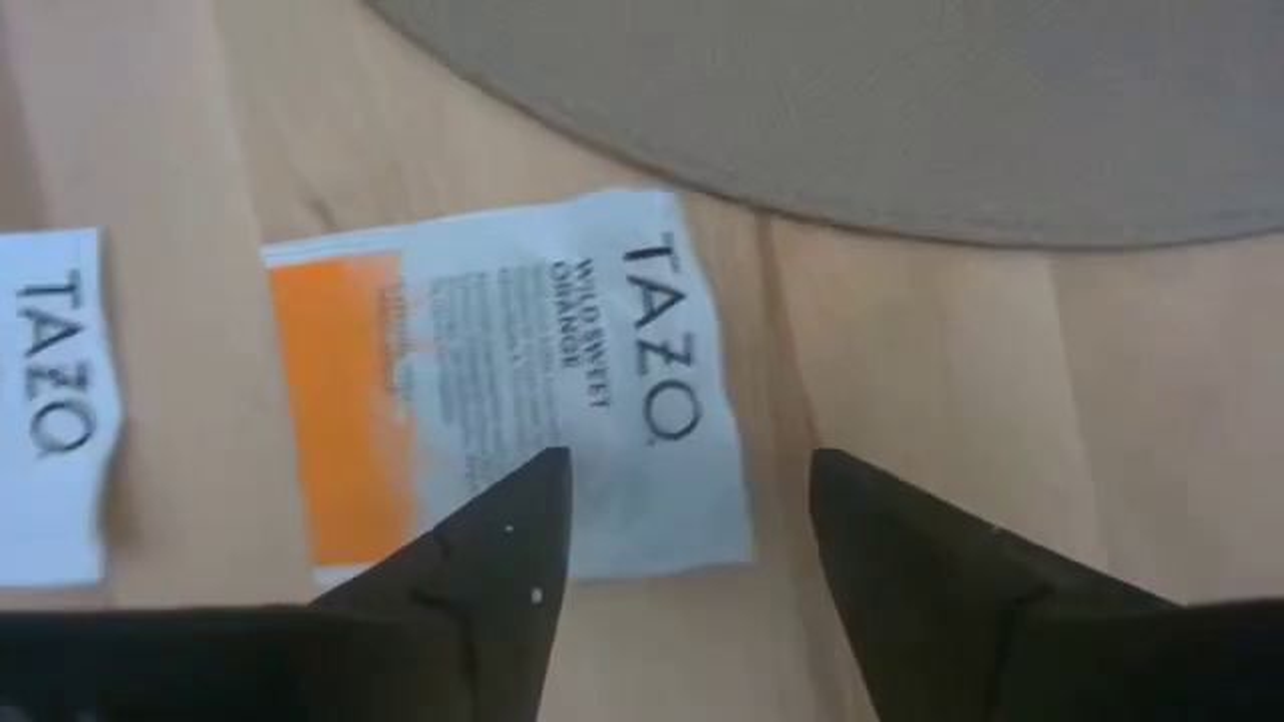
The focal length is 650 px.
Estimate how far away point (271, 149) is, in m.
0.12
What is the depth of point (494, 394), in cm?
11.5
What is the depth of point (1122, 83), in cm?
10.9
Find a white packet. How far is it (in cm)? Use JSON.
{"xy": [61, 398], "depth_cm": 12.3}
